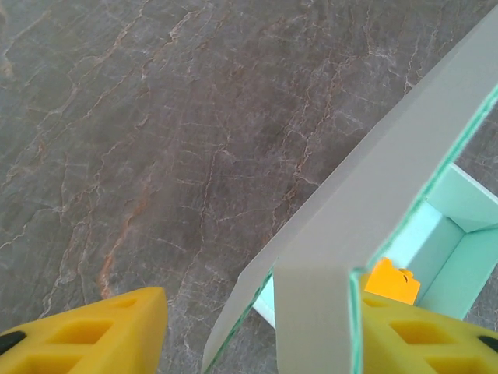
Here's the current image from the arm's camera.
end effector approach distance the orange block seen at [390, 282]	0.08 meters.
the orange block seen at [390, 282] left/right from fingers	Right 0.09 meters.
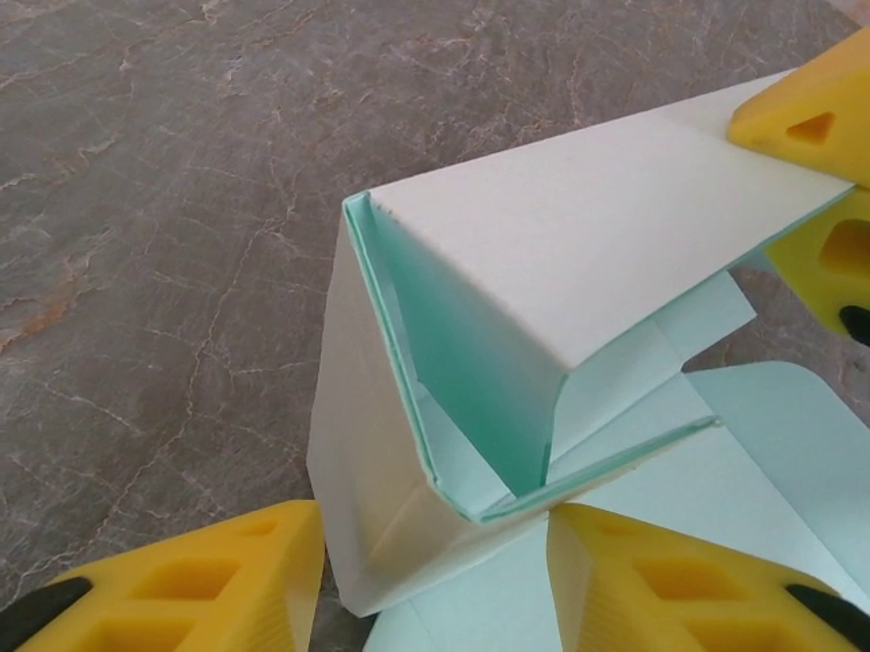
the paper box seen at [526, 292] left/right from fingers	Right 0.01 meters.
